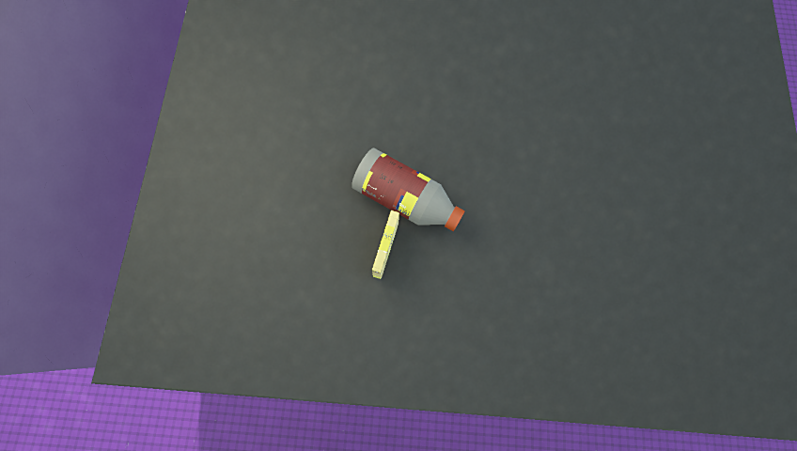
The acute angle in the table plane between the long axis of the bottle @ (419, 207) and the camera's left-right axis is 30 deg.
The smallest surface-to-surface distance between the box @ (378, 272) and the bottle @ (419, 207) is 6 millimeters.
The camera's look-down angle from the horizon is 75 deg.
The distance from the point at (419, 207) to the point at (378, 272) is 94 millimeters.
